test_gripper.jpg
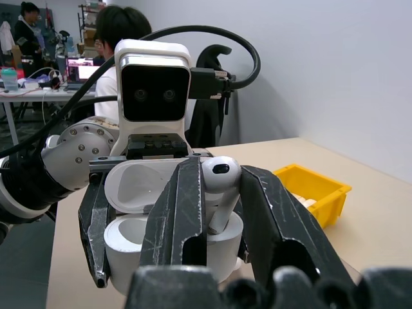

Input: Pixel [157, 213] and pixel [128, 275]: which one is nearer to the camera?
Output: pixel [157, 213]
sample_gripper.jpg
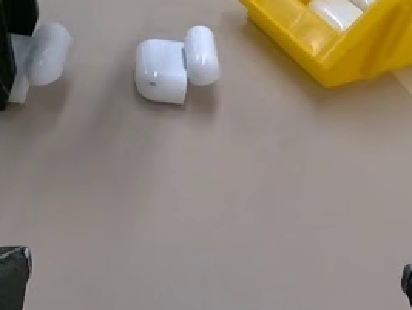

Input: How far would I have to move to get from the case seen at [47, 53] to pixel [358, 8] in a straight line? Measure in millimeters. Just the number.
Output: 246
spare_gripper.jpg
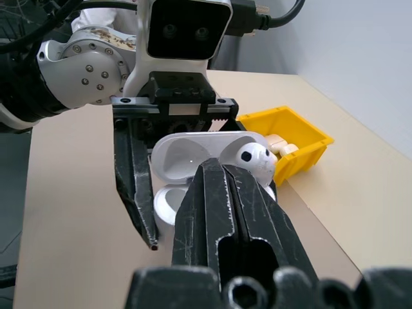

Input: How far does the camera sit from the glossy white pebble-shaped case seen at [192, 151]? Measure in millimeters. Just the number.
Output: 113
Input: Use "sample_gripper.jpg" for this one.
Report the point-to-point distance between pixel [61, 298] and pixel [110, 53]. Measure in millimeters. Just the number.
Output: 199
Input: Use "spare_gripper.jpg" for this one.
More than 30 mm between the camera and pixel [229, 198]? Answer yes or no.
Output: yes
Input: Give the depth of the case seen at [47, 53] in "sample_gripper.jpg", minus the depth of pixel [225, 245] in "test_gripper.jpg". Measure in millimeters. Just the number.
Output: 255
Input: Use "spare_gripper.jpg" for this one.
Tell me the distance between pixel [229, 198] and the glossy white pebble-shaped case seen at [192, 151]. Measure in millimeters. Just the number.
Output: 48
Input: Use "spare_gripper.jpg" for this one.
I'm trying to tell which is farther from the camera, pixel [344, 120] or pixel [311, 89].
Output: pixel [311, 89]
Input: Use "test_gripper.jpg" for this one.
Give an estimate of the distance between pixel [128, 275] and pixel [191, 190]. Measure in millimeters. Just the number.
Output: 41
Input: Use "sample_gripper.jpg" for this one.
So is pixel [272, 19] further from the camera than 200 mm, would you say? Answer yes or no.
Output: yes
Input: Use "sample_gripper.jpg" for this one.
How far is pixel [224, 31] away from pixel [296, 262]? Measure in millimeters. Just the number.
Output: 210
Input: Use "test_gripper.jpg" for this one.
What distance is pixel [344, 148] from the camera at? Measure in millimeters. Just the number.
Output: 761
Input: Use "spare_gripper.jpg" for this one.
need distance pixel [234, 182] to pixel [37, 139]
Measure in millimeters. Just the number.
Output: 406
